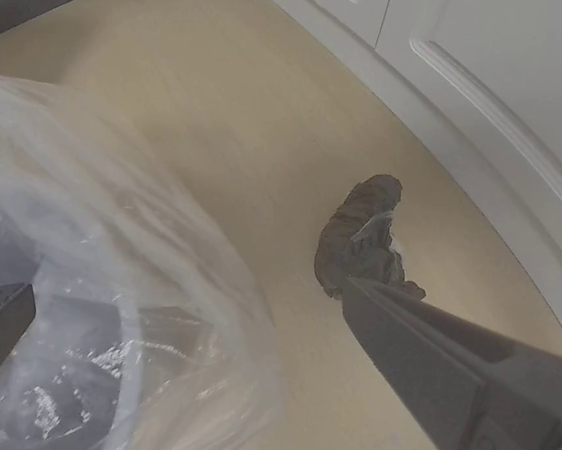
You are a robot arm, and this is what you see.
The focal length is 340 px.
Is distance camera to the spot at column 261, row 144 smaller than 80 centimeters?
yes
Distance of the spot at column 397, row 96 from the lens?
48.1 centimeters
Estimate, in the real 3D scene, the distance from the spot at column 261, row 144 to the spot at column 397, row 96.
21.5 centimeters
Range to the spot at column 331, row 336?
40.5 centimeters
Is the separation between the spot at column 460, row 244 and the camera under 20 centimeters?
no
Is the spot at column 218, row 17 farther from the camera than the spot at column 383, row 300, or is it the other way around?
the spot at column 218, row 17
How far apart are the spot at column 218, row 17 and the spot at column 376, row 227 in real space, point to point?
53.5 centimeters
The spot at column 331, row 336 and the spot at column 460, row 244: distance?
20.7 centimeters
